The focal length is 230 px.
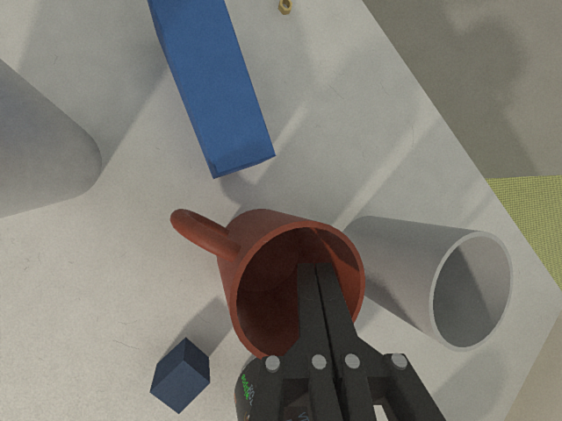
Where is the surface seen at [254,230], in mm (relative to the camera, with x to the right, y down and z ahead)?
(-14, 10, 124)

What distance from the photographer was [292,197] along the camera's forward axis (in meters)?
0.202

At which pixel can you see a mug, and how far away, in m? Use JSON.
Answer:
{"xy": [271, 270], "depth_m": 0.197}

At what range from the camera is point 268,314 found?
0.517ft

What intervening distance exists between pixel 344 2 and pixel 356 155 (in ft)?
0.435

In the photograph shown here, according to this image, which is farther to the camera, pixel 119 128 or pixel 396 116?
pixel 396 116

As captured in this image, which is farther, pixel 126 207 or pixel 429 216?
pixel 429 216

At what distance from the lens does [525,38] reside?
1.201 feet

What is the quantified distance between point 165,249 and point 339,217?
0.490ft

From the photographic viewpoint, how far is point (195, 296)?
0.182m

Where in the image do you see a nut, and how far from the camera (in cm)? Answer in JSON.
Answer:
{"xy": [283, 9], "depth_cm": 18.3}

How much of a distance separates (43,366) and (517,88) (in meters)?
0.722

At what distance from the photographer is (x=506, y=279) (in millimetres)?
155

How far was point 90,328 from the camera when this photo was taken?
161 millimetres

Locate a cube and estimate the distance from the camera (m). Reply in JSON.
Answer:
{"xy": [181, 375], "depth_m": 0.157}

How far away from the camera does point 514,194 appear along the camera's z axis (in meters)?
1.553

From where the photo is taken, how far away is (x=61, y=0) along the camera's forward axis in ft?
0.470

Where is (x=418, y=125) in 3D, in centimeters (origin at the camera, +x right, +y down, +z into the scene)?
(14.2, -8.8, 24.2)

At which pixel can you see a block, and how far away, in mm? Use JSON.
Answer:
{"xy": [212, 82], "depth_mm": 132}

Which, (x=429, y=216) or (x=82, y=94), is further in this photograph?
(x=429, y=216)

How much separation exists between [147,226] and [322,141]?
0.156 meters
